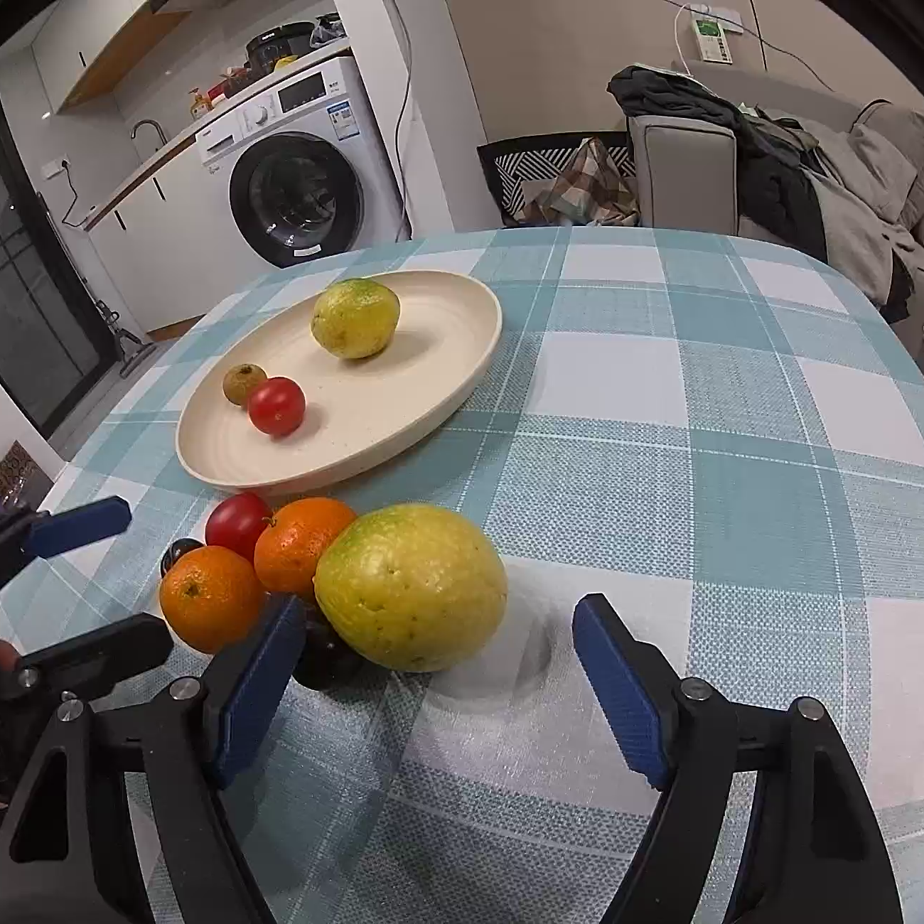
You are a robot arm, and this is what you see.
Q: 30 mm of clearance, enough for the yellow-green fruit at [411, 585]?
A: No.
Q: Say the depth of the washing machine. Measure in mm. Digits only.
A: 828
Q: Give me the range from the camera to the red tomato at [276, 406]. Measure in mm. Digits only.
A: 207
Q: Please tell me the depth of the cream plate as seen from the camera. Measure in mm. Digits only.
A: 220
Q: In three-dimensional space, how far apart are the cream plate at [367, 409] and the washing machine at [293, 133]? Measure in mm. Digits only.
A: 1164
